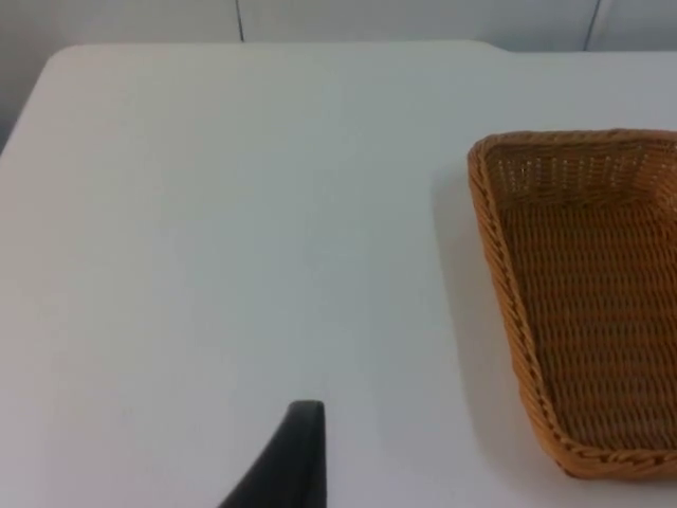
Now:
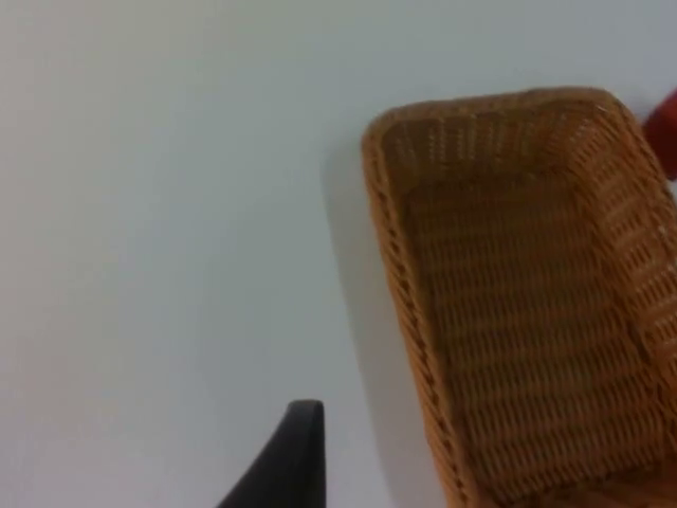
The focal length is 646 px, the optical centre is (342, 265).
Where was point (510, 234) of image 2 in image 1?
[598, 248]
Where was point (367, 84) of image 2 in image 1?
[474, 136]
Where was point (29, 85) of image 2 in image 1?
[206, 123]
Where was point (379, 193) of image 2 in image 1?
[481, 190]
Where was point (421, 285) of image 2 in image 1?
[514, 278]
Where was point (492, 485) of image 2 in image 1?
[574, 438]
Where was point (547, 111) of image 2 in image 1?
[632, 147]
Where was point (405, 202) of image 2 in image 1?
[503, 217]
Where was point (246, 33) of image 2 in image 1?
[377, 98]
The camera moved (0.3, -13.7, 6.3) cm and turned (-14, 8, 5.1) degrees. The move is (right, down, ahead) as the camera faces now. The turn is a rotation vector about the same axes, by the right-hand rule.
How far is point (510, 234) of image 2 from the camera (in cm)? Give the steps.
In image 1: (598, 248)
Lens distortion: small
Corrected for the turn = (598, 248) rotated by (14, -8, -5.1) degrees = (497, 71)
Shift in y = 71 - 234 = -163 px
Pixels from centre = 71 - 265 = -194 px
Depth = (focal length × move down - pixels from centre × move ahead) / shift = (646 × (-13.7) - (-194) × 6.3) / (-163) = (-8850.2 - (-1222.2)) / (-163) = -7628 / (-163) = 46.8 cm
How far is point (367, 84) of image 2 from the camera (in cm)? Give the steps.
In image 1: (474, 136)
Lens distortion: small
Corrected for the turn = (474, 136) rotated by (14, -8, -5.1) degrees = (369, -44)
Shift in y = -44 - 84 = -128 px
Pixels from centre = -44 - 265 = -309 px
Depth = (focal length × move down - pixels from centre × move ahead) / shift = (646 × (-13.7) - (-309) × 6.3) / (-128) = (-8850.2 - (-1946.7)) / (-128) = -6903.5 / (-128) = 53.9 cm
